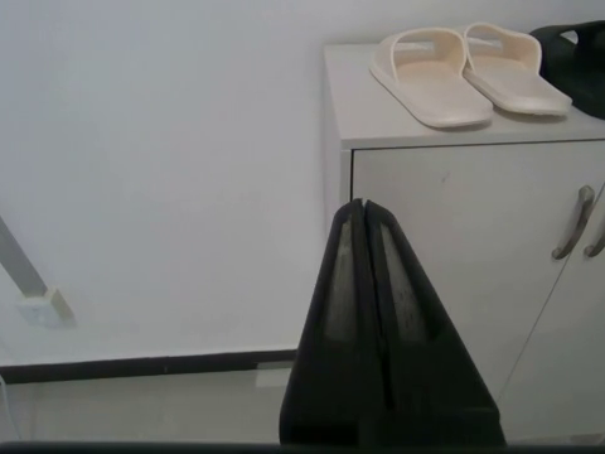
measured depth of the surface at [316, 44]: 62.5 centimetres
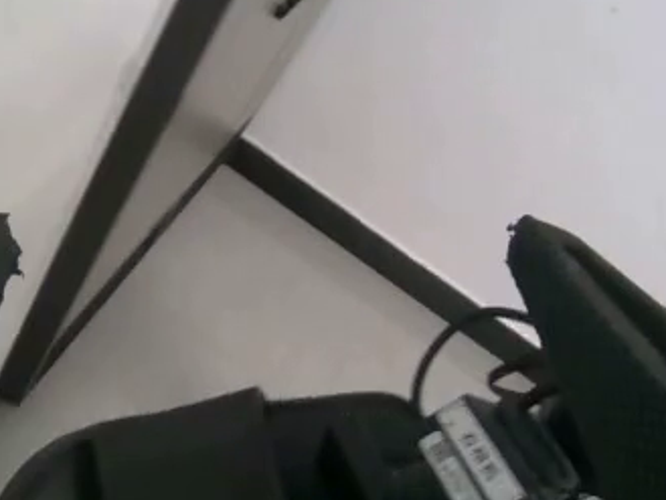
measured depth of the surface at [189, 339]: 121.8 centimetres
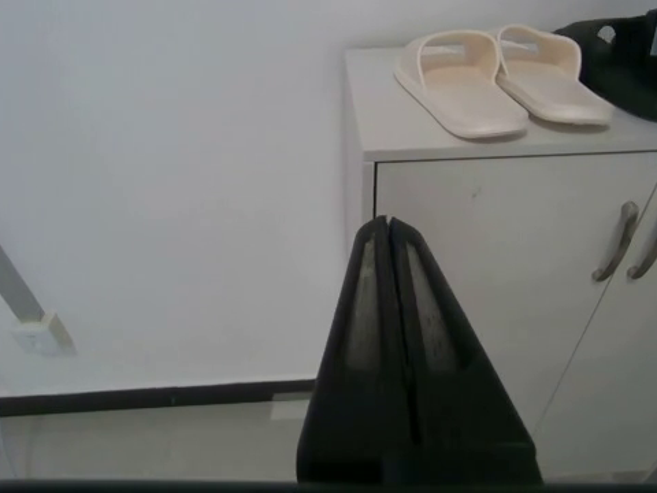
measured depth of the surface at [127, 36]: 60.6 centimetres
